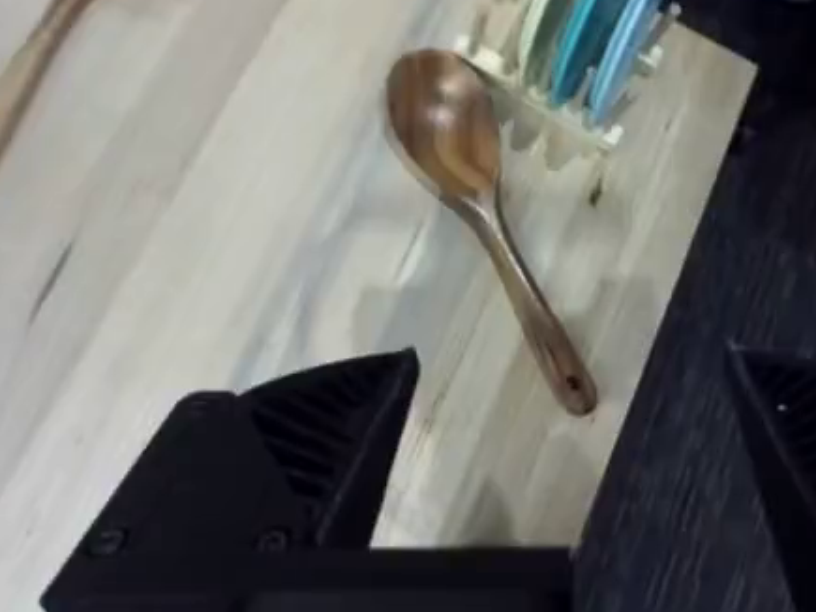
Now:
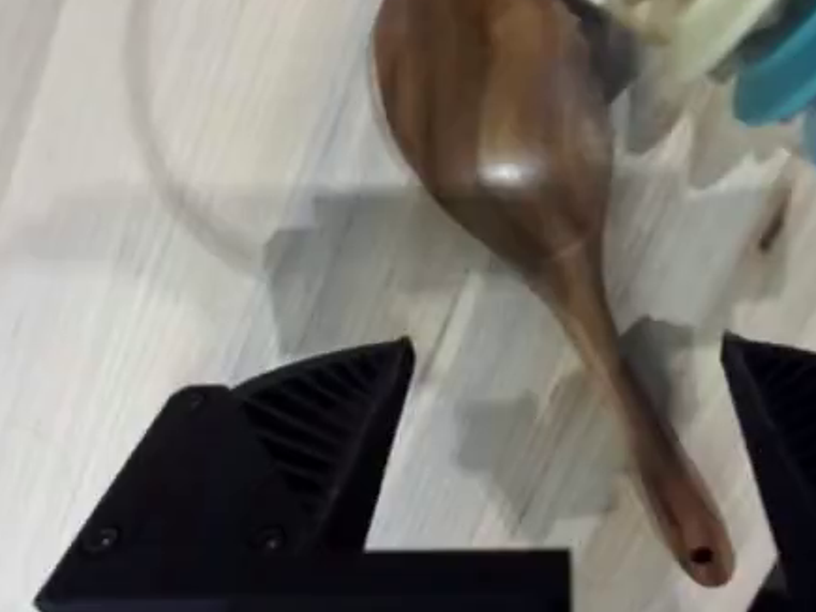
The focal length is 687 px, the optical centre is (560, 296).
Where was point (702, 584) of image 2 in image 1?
[573, 413]
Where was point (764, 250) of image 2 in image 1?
[592, 203]
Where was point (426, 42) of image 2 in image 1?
[410, 84]
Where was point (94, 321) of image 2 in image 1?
[229, 225]
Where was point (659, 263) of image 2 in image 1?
[534, 209]
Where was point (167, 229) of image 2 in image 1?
[274, 180]
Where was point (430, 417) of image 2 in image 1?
[407, 291]
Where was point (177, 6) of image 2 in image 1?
[294, 80]
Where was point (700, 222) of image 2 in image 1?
[555, 188]
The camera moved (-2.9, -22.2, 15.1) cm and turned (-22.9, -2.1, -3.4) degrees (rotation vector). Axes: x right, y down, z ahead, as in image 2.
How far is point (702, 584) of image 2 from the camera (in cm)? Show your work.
Match in image 1: (573, 413)
Lens distortion: small
Corrected for the turn = (573, 413) rotated by (22.9, 2.1, 3.4) degrees = (600, 136)
Disparity in y = 136 - 584 = -448 px
Pixels from centre = 136 - 296 = -160 px
Depth = (focal length * move down - pixels from centre * move ahead) / disparity = (687 * (-22.2) - (-160) * 15.1) / (-448) = (-15251.4 - (-2416)) / (-448) = -12835.4 / (-448) = 28.7 cm
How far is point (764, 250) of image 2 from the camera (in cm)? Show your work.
Match in image 1: (592, 203)
Lens distortion: small
Corrected for the turn = (592, 203) rotated by (22.9, 2.1, 3.4) degrees = (640, -108)
Disparity in y = -108 - 250 = -358 px
Pixels from centre = -108 - 296 = -404 px
Depth = (focal length * move down - pixels from centre * move ahead) / disparity = (687 * (-22.2) - (-404) * 15.1) / (-358) = (-15251.4 - (-6100.4)) / (-358) = -9151 / (-358) = 25.6 cm
